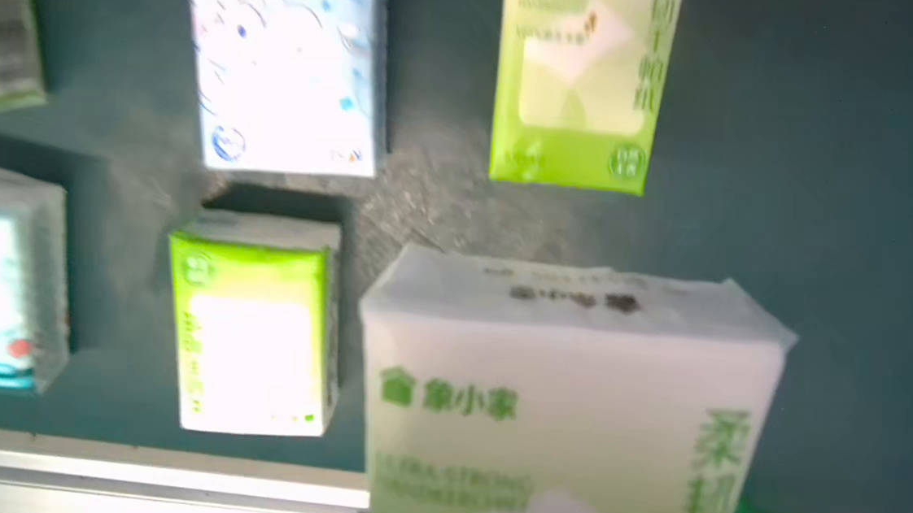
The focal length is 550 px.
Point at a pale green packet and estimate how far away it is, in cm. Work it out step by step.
Pixel: (549, 420)
Opposite edges: (369, 498), (739, 498)
Apparent size = 739 - 369 = 370 px
Actual size ≈ 4.6 cm
Depth = focal length · actual size / apparent size = 550 · 4.6 / 370 = 6.8 cm
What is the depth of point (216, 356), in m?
0.195
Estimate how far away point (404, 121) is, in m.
0.199
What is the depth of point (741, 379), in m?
0.063
